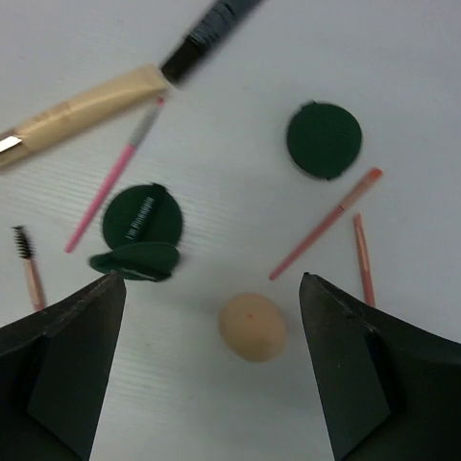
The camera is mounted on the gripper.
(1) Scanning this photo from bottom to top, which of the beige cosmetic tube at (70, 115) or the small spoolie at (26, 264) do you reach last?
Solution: The beige cosmetic tube
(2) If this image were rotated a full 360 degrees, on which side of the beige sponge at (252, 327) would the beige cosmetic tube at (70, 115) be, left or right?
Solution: Left
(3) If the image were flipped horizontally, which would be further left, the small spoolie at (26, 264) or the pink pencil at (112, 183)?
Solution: The pink pencil
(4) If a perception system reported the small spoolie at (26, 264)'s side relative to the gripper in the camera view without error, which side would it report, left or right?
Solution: Left
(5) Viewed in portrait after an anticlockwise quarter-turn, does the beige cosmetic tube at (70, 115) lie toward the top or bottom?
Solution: Bottom
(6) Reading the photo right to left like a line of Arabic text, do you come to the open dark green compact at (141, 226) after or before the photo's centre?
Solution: After
